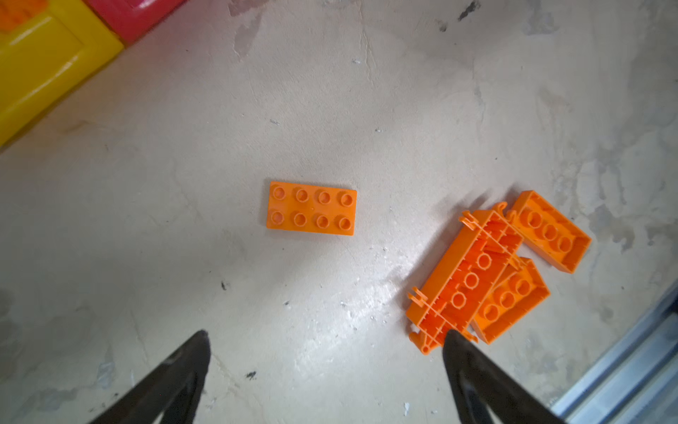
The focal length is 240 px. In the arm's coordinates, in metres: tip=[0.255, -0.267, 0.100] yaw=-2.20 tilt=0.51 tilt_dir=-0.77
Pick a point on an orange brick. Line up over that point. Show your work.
Orange brick: pixel (304, 208)
Where the gripper would land: (314, 280)
Offset right in the image ~ -0.008 m
Offset up in the image ~ 0.051 m
Image right, in the arm's axes = (cos(yaw), sin(yaw)) = (cos(-2.20), sin(-2.20)) = (-0.589, -0.808)
Image up, in the arm's axes = (-sin(yaw), cos(yaw)) = (0.808, -0.589)
Move = offset right * image right + offset up * image up = -0.008 * (-0.589, -0.808) + 0.051 * (0.808, -0.589) = (0.046, -0.024) m
New position = tip + move = (0.255, -0.267) + (0.046, -0.024) = (0.301, -0.291) m
Distance to move = sqrt(0.046**2 + (-0.024)**2) = 0.052 m
Already lined up (within 0.02 m)? 0.052 >= 0.02, so no
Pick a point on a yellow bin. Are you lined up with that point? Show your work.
Yellow bin: pixel (55, 47)
Where the gripper would land: (314, 280)
Offset right in the image ~ -0.145 m
Offset up in the image ~ 0.133 m
Image right, in the arm's axes = (cos(yaw), sin(yaw)) = (cos(-2.20), sin(-2.20)) = (-0.589, -0.808)
Image up, in the arm's axes = (-sin(yaw), cos(yaw)) = (0.808, -0.589)
Move = offset right * image right + offset up * image up = -0.145 * (-0.589, -0.808) + 0.133 * (0.808, -0.589) = (0.193, 0.039) m
New position = tip + move = (0.255, -0.267) + (0.193, 0.039) = (0.448, -0.228) m
Distance to move = sqrt(0.193**2 + 0.039**2) = 0.197 m
Lined up (within 0.02 m)? 0.197 >= 0.02, so no
